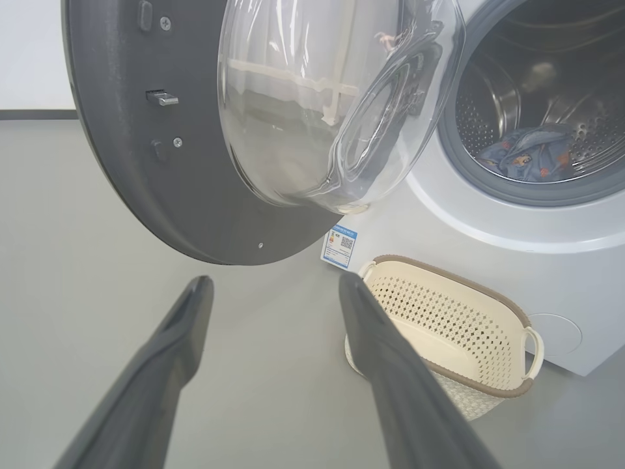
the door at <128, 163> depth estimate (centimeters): 21
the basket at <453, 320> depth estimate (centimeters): 66
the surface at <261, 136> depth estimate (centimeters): 28
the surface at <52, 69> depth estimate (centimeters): 113
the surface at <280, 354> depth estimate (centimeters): 61
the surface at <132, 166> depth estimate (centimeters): 21
